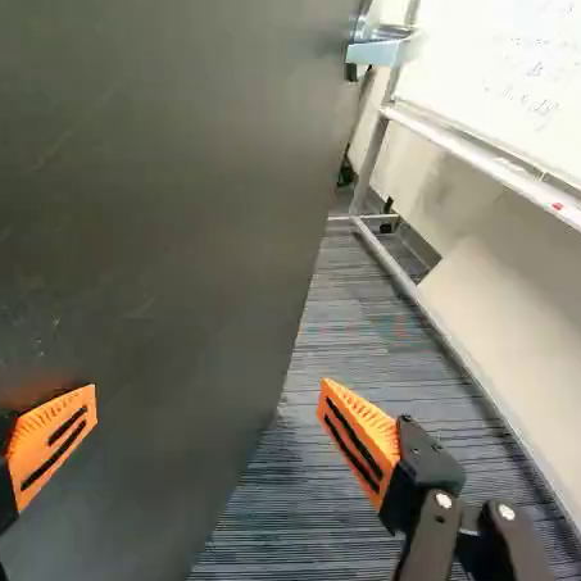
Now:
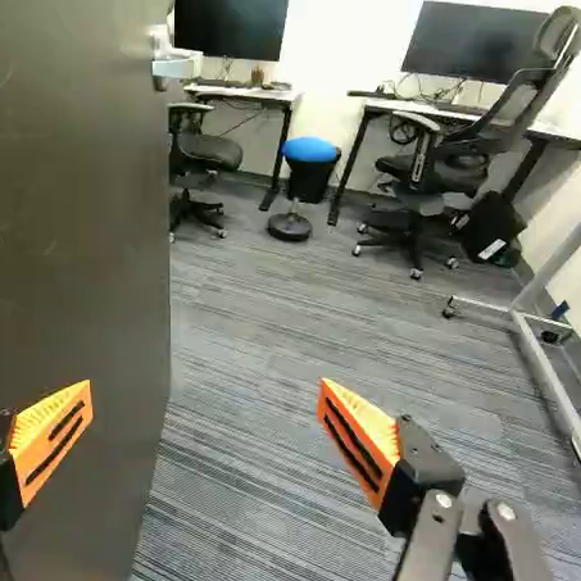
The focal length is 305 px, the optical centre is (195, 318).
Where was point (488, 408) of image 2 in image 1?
[349, 297]
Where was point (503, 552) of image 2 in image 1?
on the gripper
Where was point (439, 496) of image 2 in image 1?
on the gripper
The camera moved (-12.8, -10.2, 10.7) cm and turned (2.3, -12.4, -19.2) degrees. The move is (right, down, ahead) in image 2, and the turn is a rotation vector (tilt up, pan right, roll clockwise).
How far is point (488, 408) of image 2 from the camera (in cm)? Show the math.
In image 1: (349, 297)
Lens distortion: too large to triangulate
Depth by eye ≈ 118.4 cm
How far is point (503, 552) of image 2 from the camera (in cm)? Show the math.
In image 1: it moves with the camera, so can't triangulate
Depth by eye ≈ 8.4 cm
